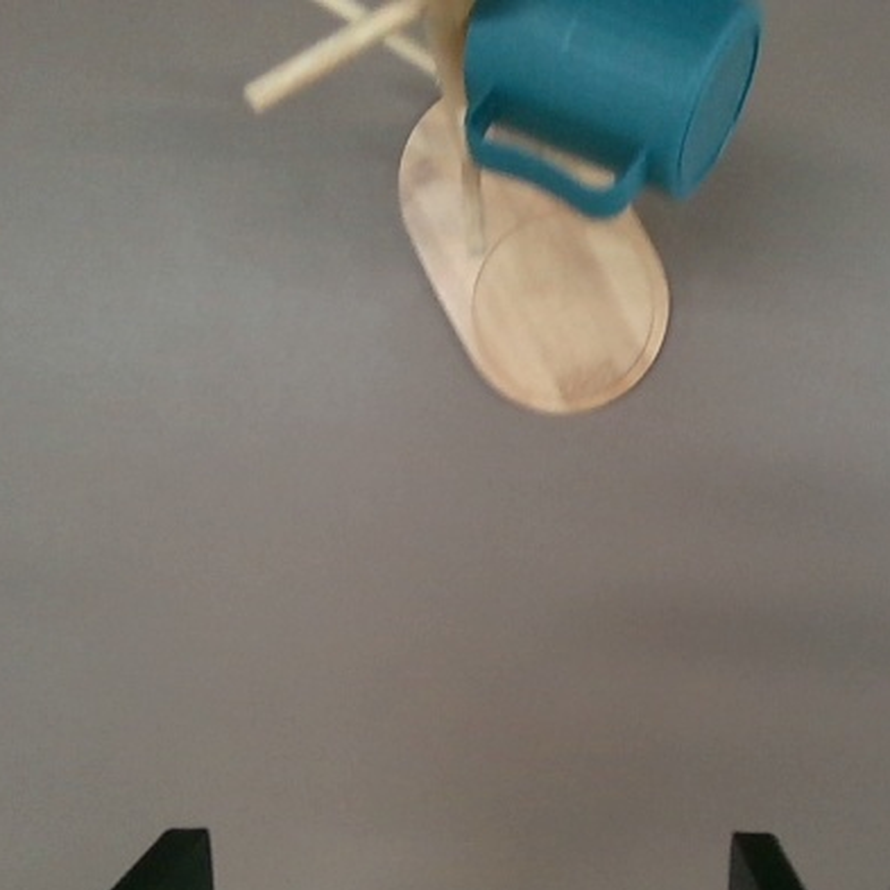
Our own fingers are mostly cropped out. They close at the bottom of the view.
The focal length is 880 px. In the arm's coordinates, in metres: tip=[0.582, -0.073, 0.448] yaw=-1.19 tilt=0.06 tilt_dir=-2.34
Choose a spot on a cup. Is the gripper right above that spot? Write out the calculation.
Cup: at (632, 84)
Where the gripper would land: (496, 551)
Error right in the picture ≈ 0.059 m
Error up in the picture ≈ 0.211 m
Picture right, in the arm's axes = (cos(yaw), sin(yaw)) = (cos(-1.19), sin(-1.19)) = (0.372, -0.928)
Picture up, in the arm's axes = (-sin(yaw), cos(yaw)) = (0.928, 0.372)
Move = error right × picture right + error up × picture up = 0.059 × (0.372, -0.928) + 0.211 × (0.928, 0.372) = (0.218, 0.024) m
Goal = tip + move = (0.582, -0.073) + (0.218, 0.024) = (0.800, -0.049) m
Length of the move = √(0.218² + 0.024²) = 0.219 m
Lined up (within 0.02 m)? 0.219 ≥ 0.02, so no
